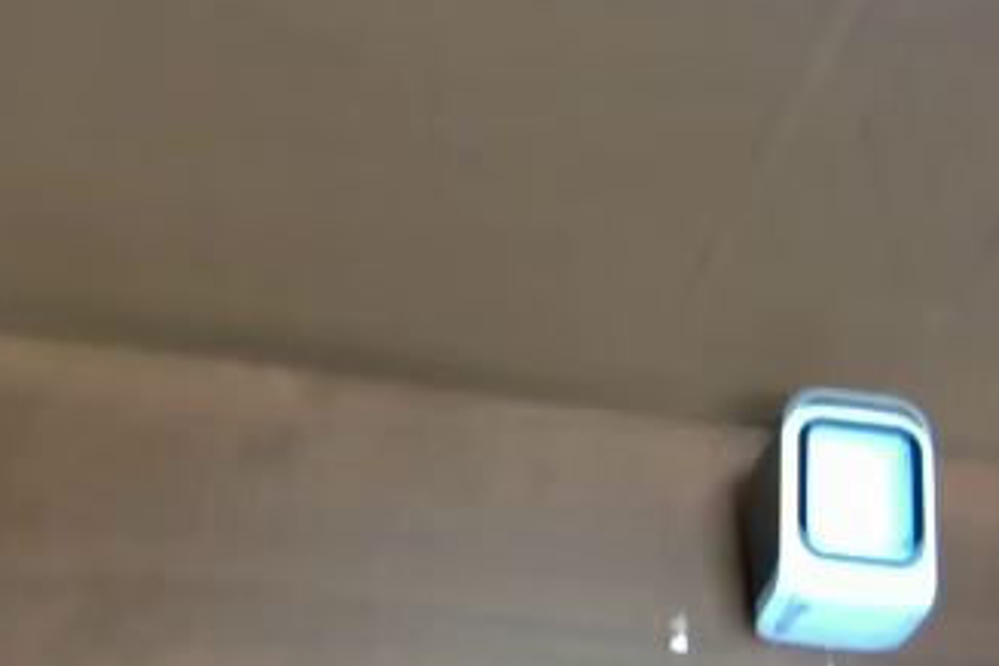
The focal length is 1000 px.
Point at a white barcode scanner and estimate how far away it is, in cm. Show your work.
Pixel: (844, 472)
Opposite edges: (841, 392), (841, 649)
Span in pixels = 649 - 392 = 257 px
Real span ≈ 14.9 cm
Depth = focal length · real span / span in pixels = 1000 · 14.9 / 257 = 58.0 cm
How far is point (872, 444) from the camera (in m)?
0.57
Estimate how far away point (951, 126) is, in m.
0.48
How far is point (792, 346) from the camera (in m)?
0.62
